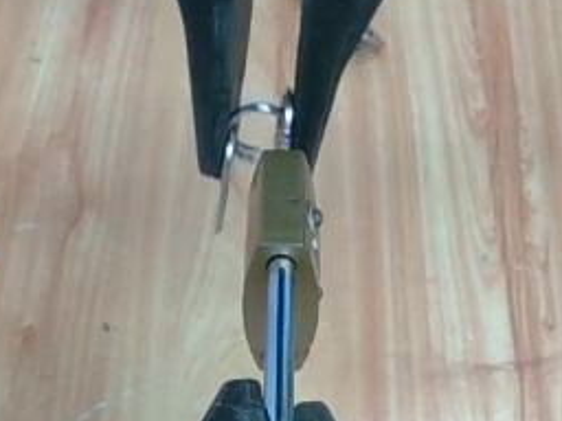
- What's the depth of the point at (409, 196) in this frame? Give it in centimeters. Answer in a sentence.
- Measured from the camera, the point at (409, 196) is 41.1 cm away.
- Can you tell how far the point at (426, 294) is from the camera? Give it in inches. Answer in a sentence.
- The camera is separated from the point at (426, 294) by 15.1 in.
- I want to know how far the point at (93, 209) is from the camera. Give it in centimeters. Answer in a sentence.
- The point at (93, 209) sits 40.4 cm from the camera.
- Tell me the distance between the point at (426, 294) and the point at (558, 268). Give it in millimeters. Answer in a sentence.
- The vector from the point at (426, 294) to the point at (558, 268) has a length of 57 mm.
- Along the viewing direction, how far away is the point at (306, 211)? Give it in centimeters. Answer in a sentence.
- The distance between the lens and the point at (306, 211) is 15.6 cm.
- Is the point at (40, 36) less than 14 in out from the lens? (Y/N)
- N
